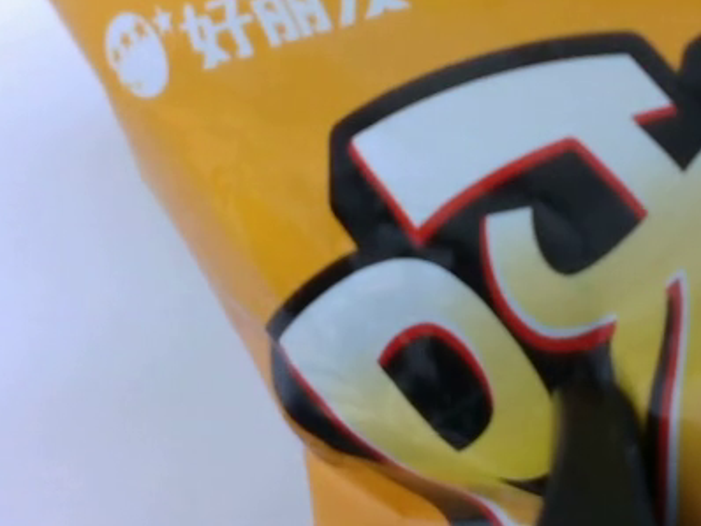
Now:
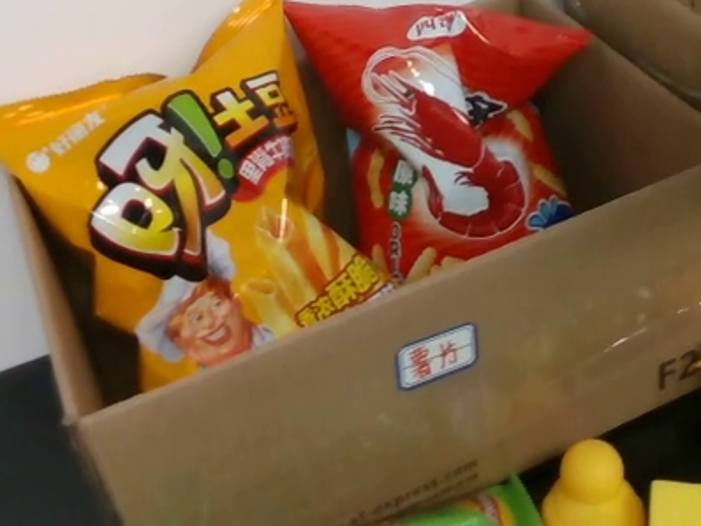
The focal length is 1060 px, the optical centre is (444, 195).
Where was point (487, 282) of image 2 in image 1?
out of view
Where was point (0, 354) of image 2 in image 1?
out of view
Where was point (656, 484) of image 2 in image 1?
out of view
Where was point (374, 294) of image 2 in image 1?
out of view
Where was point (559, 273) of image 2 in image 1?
out of view
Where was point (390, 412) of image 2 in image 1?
out of view
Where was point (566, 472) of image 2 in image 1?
out of view
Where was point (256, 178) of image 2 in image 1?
out of view
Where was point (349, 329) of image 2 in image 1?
out of view
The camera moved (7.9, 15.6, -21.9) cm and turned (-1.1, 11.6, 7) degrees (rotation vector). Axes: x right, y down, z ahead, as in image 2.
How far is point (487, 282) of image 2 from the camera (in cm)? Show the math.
Same point in image 1: out of view, so can't triangulate
Estimated depth ≈ 45.5 cm
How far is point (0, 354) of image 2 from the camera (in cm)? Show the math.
Same point in image 1: out of view, so can't triangulate
Estimated depth ≈ 63.3 cm
